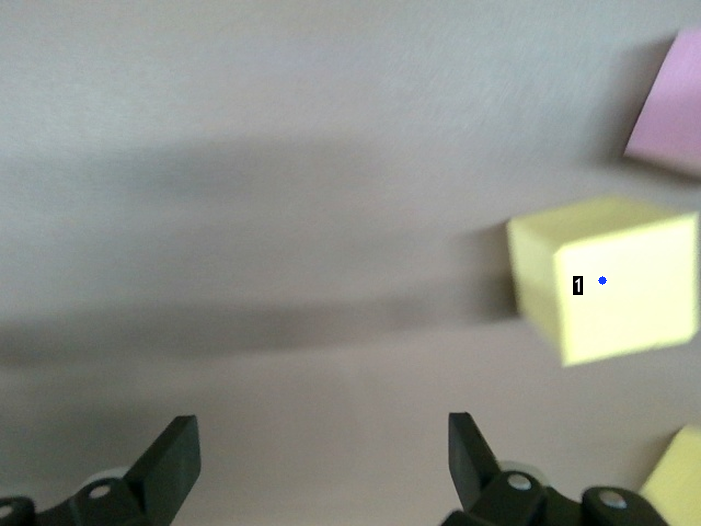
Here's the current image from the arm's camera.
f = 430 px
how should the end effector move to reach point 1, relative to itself 12.4 cm to the right, 4.9 cm up, 3.2 cm forward
